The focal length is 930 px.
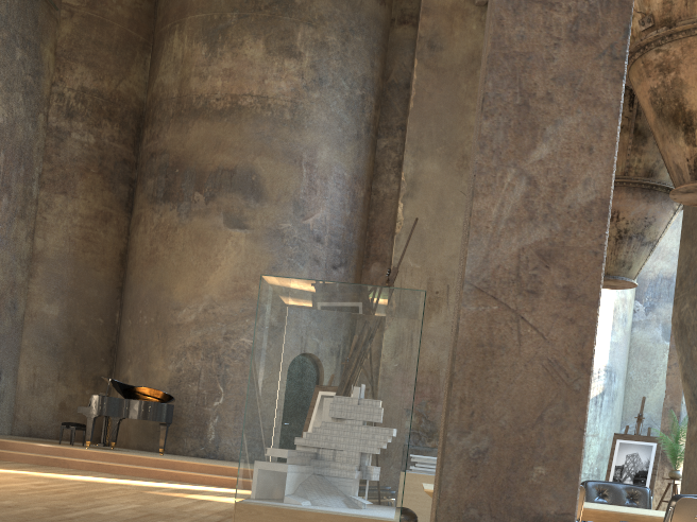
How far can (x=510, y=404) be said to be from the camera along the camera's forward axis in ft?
13.6

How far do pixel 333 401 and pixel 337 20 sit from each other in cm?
1532

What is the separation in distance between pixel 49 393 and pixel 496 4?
1595cm

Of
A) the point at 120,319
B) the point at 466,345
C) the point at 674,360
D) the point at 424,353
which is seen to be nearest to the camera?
the point at 466,345

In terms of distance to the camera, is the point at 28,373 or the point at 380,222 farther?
the point at 380,222

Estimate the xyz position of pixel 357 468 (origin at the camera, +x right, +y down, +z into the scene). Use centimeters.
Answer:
(32, 699, 3107)

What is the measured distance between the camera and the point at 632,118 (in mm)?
12842

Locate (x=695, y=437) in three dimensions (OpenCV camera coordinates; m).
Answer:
(4.19, 2.12, 11.17)

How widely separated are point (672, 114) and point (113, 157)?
13.5 metres

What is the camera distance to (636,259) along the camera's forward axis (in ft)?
43.9

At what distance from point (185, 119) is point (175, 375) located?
5.06 meters

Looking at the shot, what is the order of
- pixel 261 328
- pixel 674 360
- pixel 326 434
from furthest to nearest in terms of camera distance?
pixel 261 328, pixel 326 434, pixel 674 360

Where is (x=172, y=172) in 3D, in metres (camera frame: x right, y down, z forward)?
(-3.48, -1.72, 18.95)

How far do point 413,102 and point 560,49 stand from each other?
24.2ft

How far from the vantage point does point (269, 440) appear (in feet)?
143

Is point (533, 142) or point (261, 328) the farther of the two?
point (261, 328)

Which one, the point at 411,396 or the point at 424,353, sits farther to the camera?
the point at 411,396

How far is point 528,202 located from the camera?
4.31m

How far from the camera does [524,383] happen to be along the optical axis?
4150mm

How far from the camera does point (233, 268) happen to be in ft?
59.5

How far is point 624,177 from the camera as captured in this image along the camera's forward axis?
1304cm

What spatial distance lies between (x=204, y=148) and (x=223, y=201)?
114cm

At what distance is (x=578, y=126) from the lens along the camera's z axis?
4360 millimetres
